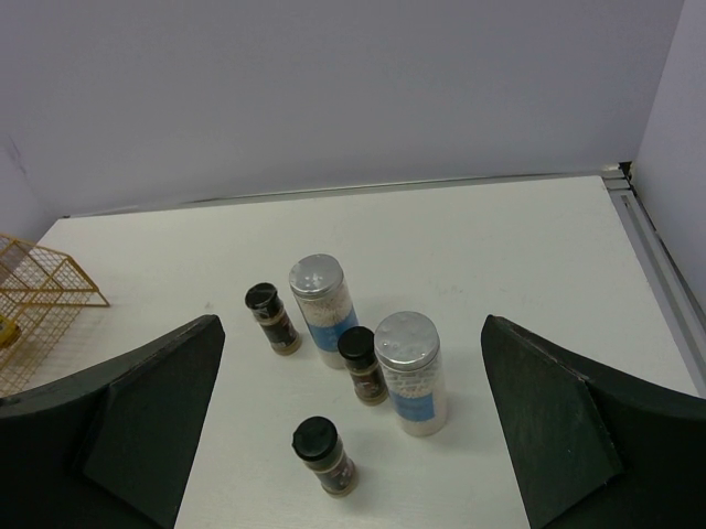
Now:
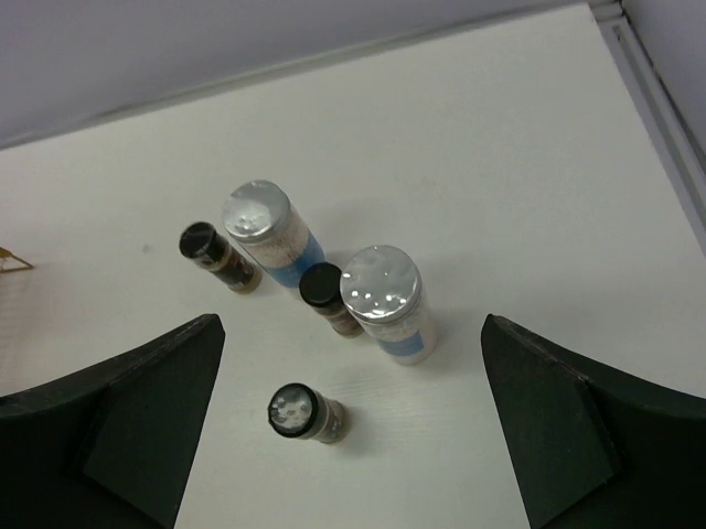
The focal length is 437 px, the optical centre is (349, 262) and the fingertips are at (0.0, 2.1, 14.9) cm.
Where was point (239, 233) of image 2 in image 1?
[301, 288]
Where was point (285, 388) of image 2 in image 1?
[311, 419]
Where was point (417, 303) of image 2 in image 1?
[434, 359]
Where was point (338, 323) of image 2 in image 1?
[361, 385]
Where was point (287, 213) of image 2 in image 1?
[339, 282]
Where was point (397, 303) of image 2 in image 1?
[418, 355]
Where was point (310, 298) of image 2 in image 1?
[346, 352]
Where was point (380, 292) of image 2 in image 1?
[405, 344]
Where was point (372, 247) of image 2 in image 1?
[404, 312]
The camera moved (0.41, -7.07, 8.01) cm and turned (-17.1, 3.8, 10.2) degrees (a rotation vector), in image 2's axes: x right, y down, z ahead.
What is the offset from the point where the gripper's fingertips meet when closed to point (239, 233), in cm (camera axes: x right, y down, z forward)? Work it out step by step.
Match in image 1: (301, 288)
Lens distortion: small
With the camera's turn undone = (301, 288) rotated by (17.1, -3.8, -10.2) degrees = (263, 167)
Disparity in y = 167 - 233 = -66 px
Pixels from centre = 167 - 262 = -95 px
Depth = (focal length × move down - pixels from centre × move ahead) / disparity = (437 × (-7.07) - (-95) × 8.01) / (-66) = (-3089.59 - (-760.95)) / (-66) = -2328.64 / (-66) = 35.3 cm
Right of the camera = (x - centre x) × depth / focal length = (239 - 349) × 35.3 / 437 = -8.9 cm
Down from the camera = (y - centre y) × depth / focal length = (233 - 262) × 35.3 / 437 = -2.3 cm
Offset = (right, down, depth) - fingertips = (-8.9, -2.3, 35.3) - (0.0, 2.1, 14.9) = (-8.9, -4.4, 20.4) cm
Would the fingertips close on that exact spot? no
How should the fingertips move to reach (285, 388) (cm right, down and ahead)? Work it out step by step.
Match in image 1: (311, 419)
Lens distortion: small
With the camera's turn undone = (311, 419) rotated by (17.1, -3.8, -10.2) degrees = (300, 290)
Disparity in y = 290 - 388 = -98 px
Pixels from centre = 290 - 262 = 28 px
Depth = (focal length × move down - pixels from centre × move ahead) / disparity = (437 × (-7.07) - 28 × 8.01) / (-98) = (-3089.59 - 224.28) / (-98) = -3313.87 / (-98) = 33.8 cm
Right of the camera = (x - centre x) × depth / focal length = (285 - 349) × 33.8 / 437 = -5.0 cm
Down from the camera = (y - centre y) × depth / focal length = (388 - 262) × 33.8 / 437 = 9.7 cm
Offset = (right, down, depth) - fingertips = (-5.0, 9.7, 33.8) - (0.0, 2.1, 14.9) = (-5.0, 7.6, 18.9) cm
Would the fingertips close on that exact spot? no
